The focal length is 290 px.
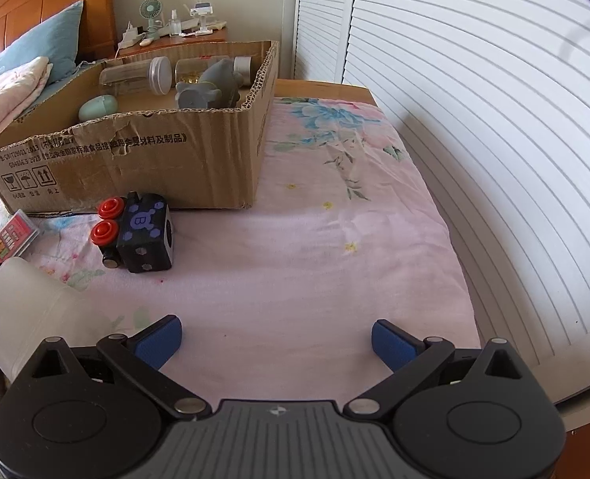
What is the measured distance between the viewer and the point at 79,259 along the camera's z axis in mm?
167

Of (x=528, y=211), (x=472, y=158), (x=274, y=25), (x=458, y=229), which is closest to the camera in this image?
(x=528, y=211)

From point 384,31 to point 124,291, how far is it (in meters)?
0.593

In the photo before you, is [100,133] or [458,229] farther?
[458,229]

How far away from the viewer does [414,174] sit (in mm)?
250

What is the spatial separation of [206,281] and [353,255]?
3.56 inches

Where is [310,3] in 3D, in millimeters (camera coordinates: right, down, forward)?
(78, -942, 896)

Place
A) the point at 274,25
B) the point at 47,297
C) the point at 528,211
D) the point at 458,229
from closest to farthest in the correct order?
1. the point at 47,297
2. the point at 528,211
3. the point at 458,229
4. the point at 274,25

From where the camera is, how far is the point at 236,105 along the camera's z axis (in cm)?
28.7

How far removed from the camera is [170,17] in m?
0.990

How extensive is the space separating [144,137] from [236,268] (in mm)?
96

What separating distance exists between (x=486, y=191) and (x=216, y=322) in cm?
33.5

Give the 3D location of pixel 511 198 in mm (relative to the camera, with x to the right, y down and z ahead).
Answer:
(244, -49, 266)

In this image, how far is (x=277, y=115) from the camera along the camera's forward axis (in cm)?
30.4

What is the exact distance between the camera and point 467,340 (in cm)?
14.7

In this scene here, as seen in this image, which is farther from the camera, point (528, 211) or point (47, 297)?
point (528, 211)

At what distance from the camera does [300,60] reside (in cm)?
118.1

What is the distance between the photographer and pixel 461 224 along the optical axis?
359 mm

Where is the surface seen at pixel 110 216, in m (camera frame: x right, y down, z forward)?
(-0.115, -0.015, 0.160)

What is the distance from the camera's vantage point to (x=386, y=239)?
18.9 centimetres

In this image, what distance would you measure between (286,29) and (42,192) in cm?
144.8

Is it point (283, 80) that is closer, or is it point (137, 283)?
point (137, 283)

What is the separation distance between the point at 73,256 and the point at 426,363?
219 mm
